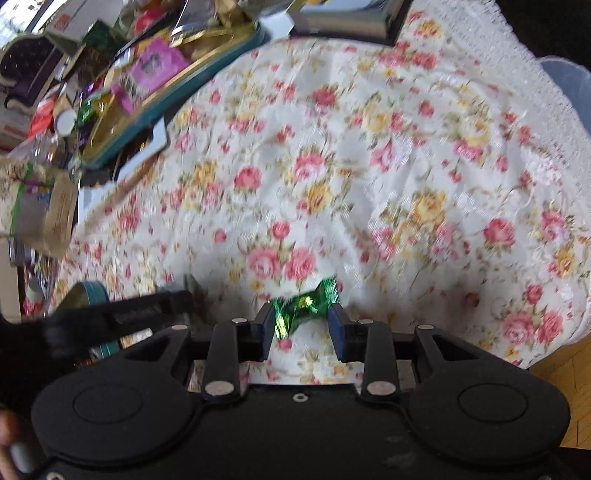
point (443, 345) depth estimate - 8 cm.
farther from lens, point (228, 411) or point (167, 29) - Point (167, 29).
viewer distance to point (431, 314) - 17 cm.
deeper of point (98, 216) and point (337, 35) - Point (98, 216).
point (443, 345) / point (431, 314) distance - 11 cm.
distance from camera to point (252, 99) - 25 cm.
